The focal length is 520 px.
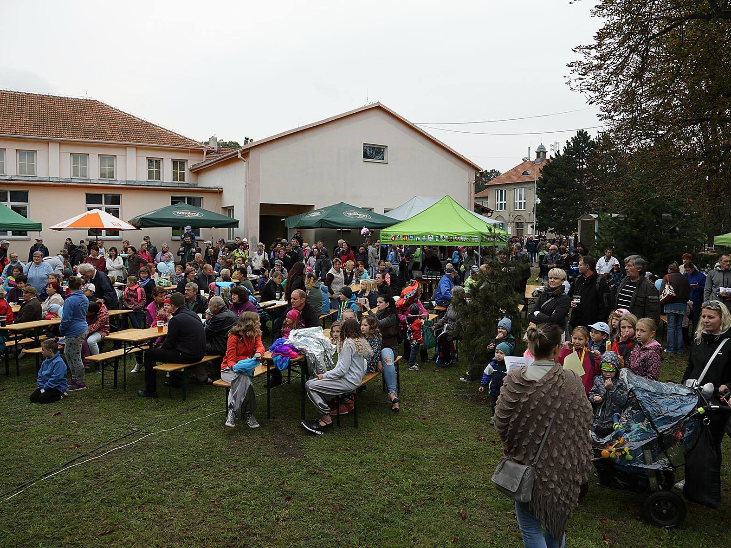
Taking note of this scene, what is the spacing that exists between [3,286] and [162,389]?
6756mm

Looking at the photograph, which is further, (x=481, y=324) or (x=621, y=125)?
(x=621, y=125)

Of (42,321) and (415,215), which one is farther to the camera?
(415,215)

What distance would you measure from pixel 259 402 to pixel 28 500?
10.2 ft

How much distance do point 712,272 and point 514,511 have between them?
805 cm

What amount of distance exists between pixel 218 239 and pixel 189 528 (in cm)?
2241

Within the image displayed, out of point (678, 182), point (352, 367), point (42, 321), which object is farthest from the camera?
point (678, 182)

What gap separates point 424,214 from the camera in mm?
15665

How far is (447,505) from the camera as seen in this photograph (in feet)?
15.1

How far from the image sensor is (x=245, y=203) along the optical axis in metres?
23.0

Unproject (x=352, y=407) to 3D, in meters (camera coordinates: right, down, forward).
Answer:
(-0.17, 1.77, 6.91)

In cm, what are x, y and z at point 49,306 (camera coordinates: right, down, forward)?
(-577, 60, 959)

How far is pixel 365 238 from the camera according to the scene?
24706 millimetres

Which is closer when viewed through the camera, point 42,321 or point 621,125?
point 42,321

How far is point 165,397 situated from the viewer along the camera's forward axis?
7.61 meters

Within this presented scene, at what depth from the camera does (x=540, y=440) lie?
2983 mm

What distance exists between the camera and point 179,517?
4.42 metres

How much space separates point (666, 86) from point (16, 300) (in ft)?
45.9

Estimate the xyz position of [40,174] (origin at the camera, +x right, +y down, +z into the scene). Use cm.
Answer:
(-1647, -506, 2658)

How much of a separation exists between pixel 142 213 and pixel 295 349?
2093cm

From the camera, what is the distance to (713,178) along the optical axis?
1016 cm

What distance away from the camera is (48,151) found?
2661cm

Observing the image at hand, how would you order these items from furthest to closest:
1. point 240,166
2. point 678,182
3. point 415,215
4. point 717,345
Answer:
point 240,166
point 415,215
point 678,182
point 717,345
